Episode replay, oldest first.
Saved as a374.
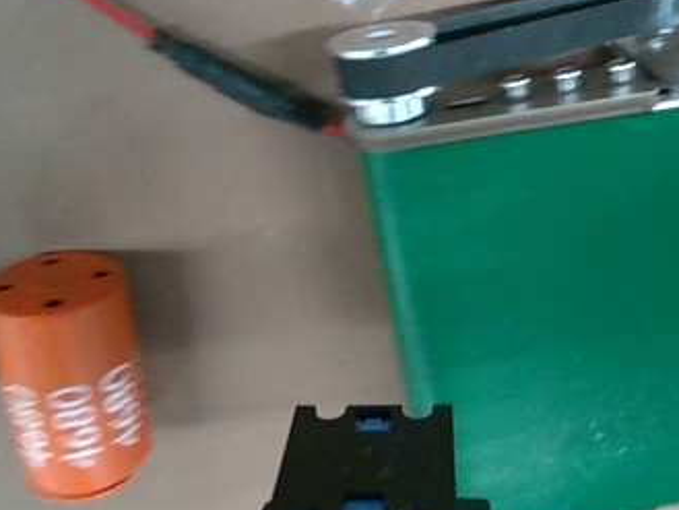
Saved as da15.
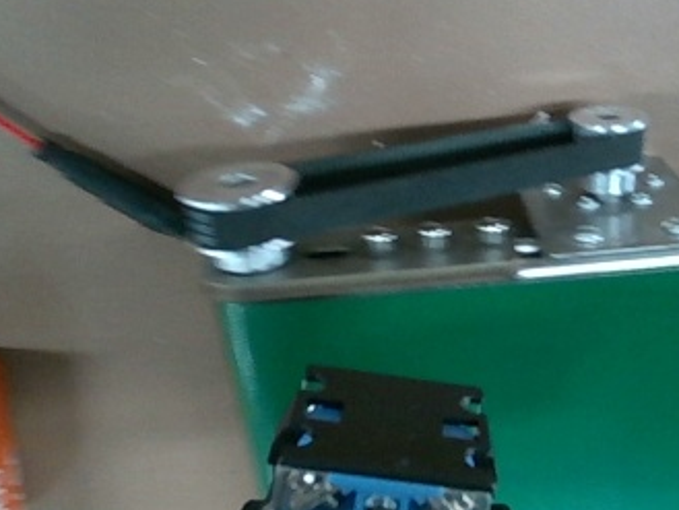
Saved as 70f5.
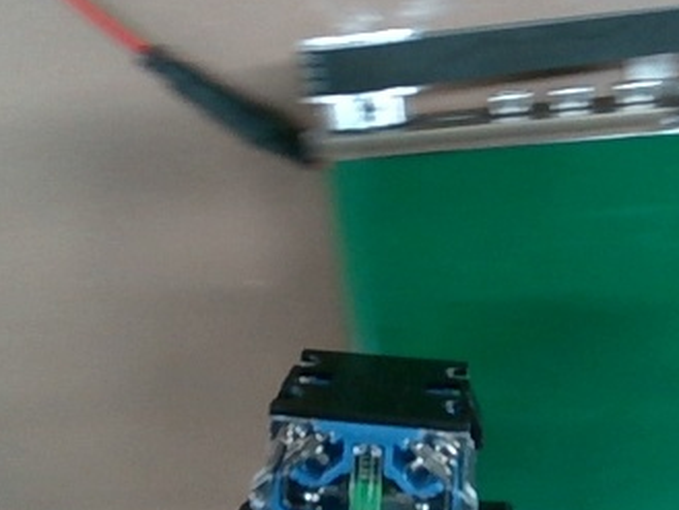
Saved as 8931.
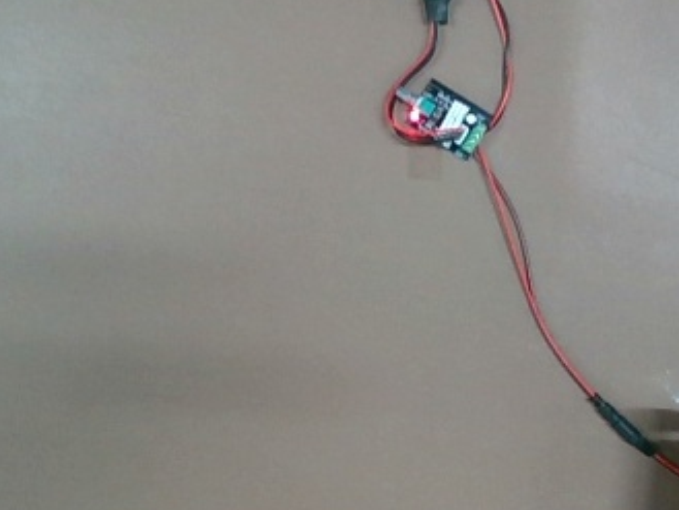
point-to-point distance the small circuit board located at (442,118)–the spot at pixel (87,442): 33.1 centimeters
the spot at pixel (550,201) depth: 53.7 centimeters
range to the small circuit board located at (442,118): 52.7 centimeters
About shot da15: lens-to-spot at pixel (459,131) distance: 25.4 centimeters
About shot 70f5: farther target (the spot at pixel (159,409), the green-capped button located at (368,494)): The spot at pixel (159,409)
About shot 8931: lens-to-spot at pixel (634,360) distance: 54.2 centimeters
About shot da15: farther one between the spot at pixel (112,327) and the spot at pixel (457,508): The spot at pixel (112,327)
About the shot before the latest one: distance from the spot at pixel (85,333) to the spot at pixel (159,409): 3.7 centimeters
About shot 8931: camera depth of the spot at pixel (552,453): 55.3 centimeters
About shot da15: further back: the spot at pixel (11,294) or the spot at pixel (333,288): The spot at pixel (11,294)
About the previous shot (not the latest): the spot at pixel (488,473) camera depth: 20.2 centimeters
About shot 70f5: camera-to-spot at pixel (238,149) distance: 25.5 centimeters
